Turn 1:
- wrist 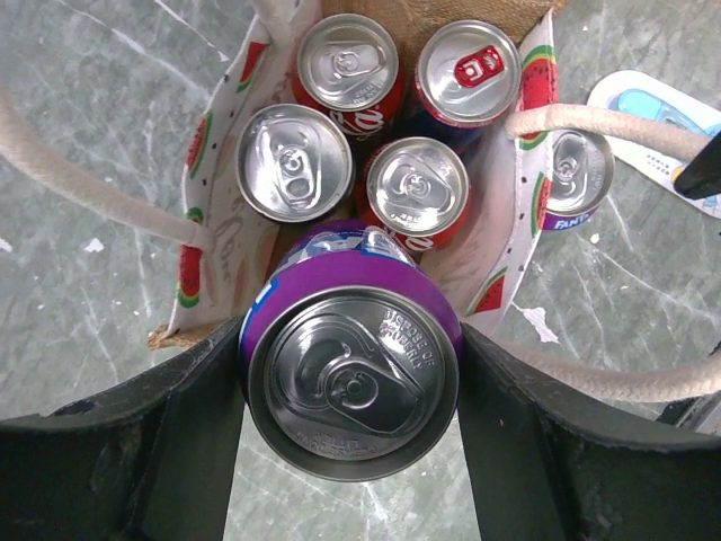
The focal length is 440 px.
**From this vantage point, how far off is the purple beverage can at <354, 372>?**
0.112 m

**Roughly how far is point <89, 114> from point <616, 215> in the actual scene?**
0.430 m

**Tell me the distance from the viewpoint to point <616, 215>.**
0.355 m

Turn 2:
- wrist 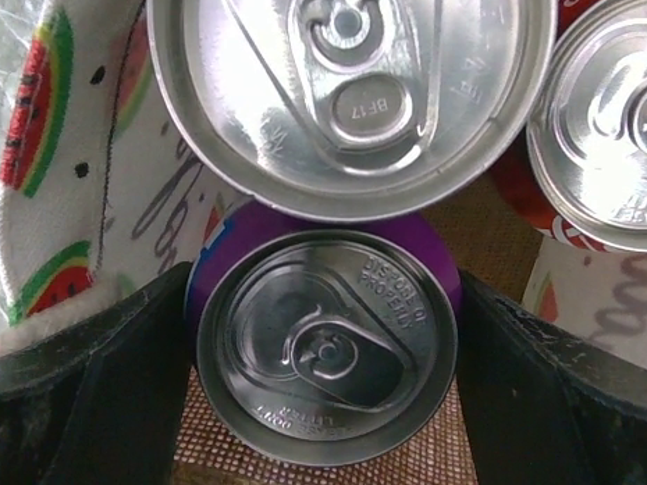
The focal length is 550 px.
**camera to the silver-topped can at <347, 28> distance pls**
0.070 m

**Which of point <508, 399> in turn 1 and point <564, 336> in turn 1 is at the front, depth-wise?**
point <508, 399> in turn 1

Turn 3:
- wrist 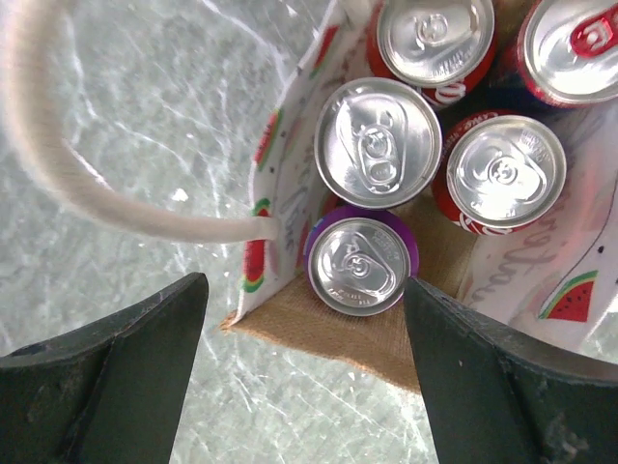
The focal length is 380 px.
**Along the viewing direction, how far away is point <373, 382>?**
0.331 m

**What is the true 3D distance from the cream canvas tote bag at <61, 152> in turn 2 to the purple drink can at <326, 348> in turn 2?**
0.064 m

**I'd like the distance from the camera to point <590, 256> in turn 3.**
0.174 m

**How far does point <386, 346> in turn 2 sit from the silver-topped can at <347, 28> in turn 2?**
0.069 m

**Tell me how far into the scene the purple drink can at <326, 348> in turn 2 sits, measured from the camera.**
0.117 m

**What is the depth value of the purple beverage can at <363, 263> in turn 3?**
0.201 m

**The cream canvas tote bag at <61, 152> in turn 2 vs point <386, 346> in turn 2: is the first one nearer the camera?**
yes

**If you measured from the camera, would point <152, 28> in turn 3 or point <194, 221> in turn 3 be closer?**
point <194, 221> in turn 3

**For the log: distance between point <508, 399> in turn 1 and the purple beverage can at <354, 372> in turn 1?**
0.038 m

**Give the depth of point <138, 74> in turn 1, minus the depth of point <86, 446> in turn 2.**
0.273 m

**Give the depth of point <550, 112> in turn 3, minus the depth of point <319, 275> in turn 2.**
0.070 m

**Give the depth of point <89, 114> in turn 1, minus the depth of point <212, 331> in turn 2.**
0.231 m

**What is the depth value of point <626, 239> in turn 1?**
0.356 m

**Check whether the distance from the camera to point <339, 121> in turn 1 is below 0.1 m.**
no

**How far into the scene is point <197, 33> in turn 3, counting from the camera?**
0.318 m

